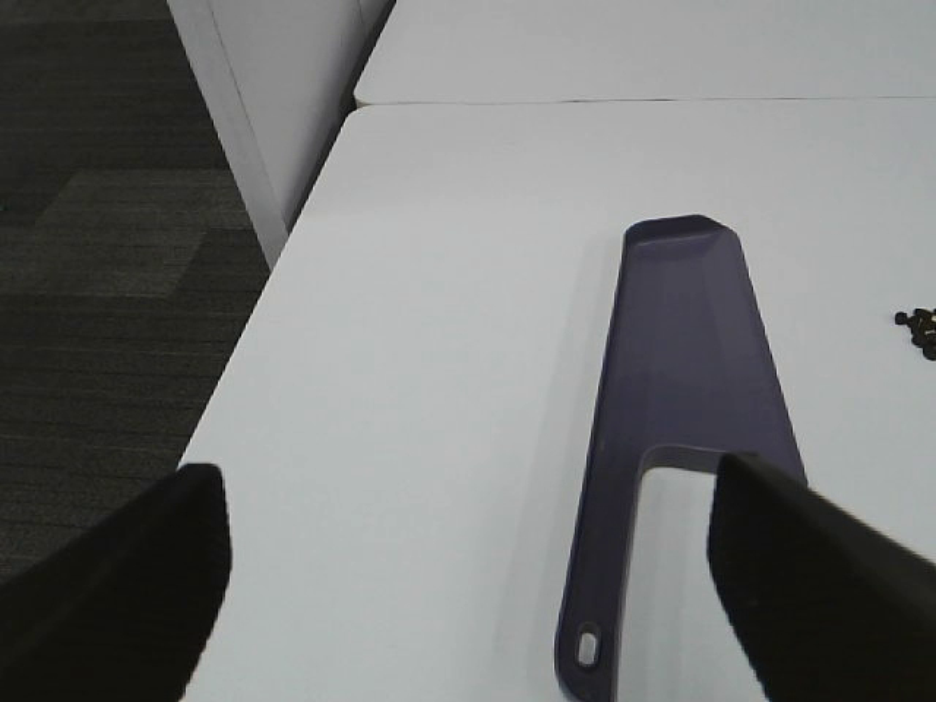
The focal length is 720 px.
* **the dustpan at [688, 364] forward separation from the gripper tips along the approach axis:** 321 mm
* **required lateral move for the dustpan at [688, 364]:** right
